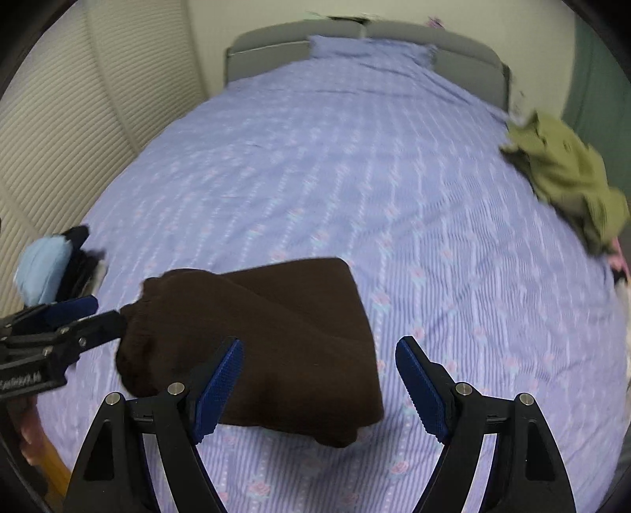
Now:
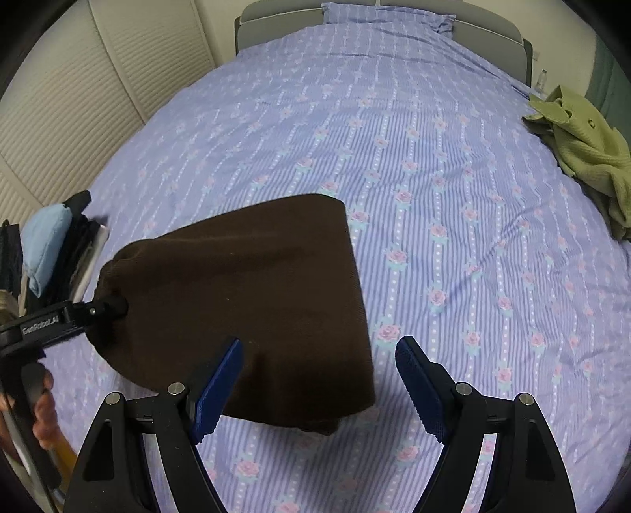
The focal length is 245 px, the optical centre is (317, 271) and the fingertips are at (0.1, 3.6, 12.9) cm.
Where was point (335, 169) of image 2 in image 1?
[324, 218]
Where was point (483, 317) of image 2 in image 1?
[459, 347]
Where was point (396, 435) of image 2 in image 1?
[388, 452]
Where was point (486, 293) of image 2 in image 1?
[462, 325]
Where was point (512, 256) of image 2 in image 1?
[486, 289]
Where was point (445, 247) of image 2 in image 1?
[424, 288]
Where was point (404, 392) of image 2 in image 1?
[393, 413]
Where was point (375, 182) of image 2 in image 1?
[361, 230]
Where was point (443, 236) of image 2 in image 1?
[422, 278]
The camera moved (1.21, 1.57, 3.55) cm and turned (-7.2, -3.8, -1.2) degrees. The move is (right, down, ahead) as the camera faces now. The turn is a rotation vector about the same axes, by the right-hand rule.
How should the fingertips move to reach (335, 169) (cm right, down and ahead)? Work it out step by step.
Match in image 1: (324, 218)
Lens distortion: too large to triangulate
Depth ≈ 31.2 cm
Right of the camera ≈ 2.4 cm
Down from the camera ≈ -13.9 cm
From the fingertips = (right, down, depth) − fingertips = (2.4, -13.9, 31.2) − (0.1, 3.6, 12.9) = (2.3, -17.5, 18.3) cm
Is that point where the fingertips would close? no
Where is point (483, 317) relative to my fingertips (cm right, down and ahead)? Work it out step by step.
Match in image 1: (459, 347)
Lens distortion: too large to triangulate
Depth ≈ 20.7 cm
Right of the camera ≈ 17.1 cm
Down from the camera ≈ 4.8 cm
From the fingertips = (right, down, depth) − fingertips = (17.1, 4.8, 20.7) − (0.1, 3.6, 12.9) = (17.0, 1.2, 7.8) cm
Is that point where the fingertips would close? no
